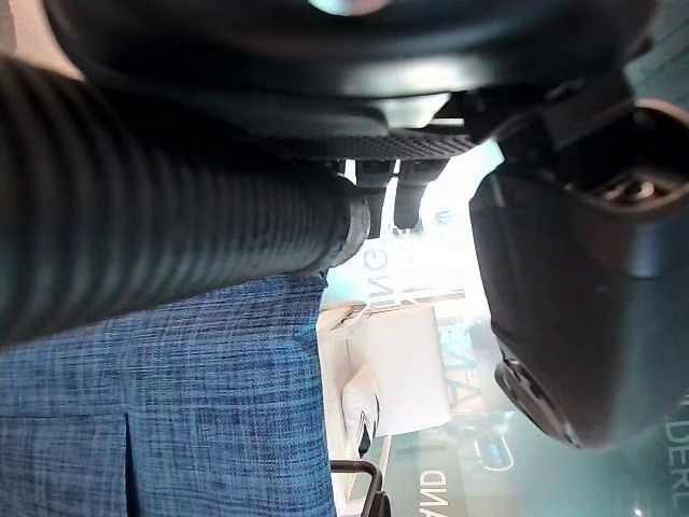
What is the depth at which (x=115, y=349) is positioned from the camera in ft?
0.553

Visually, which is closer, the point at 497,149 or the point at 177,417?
the point at 497,149

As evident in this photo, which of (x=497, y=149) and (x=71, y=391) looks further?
(x=71, y=391)

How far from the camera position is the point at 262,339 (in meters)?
0.139

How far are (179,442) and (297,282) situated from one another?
9.1cm

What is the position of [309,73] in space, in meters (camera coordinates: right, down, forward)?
(-0.006, -0.025, 0.043)

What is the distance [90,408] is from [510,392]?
0.200m

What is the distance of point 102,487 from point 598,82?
24.0 centimetres

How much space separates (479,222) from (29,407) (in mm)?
257

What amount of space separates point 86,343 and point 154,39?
0.650 ft

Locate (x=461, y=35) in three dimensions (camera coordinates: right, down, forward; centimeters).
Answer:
(1.2, -2.7, 3.8)

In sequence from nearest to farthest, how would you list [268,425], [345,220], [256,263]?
1. [256,263]
2. [345,220]
3. [268,425]

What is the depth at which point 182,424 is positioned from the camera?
150mm

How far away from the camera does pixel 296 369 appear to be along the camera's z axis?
0.137 m

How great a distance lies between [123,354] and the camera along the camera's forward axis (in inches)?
6.51

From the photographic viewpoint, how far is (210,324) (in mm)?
150

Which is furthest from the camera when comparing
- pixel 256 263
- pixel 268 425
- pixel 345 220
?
pixel 268 425

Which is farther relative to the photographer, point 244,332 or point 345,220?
point 244,332

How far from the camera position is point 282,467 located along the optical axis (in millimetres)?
134

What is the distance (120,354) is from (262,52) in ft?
0.596

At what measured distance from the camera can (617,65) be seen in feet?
0.146

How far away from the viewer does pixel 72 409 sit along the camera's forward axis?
17.3 cm

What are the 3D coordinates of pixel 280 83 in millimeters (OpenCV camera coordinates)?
(-11, -25, 44)
